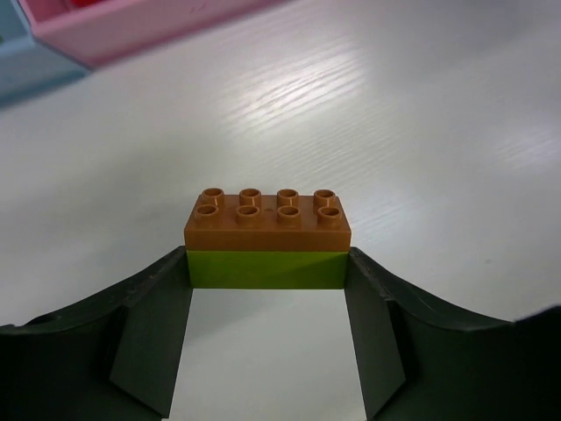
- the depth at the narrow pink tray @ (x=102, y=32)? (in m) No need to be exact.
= 0.17
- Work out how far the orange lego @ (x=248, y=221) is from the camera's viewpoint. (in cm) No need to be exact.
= 13
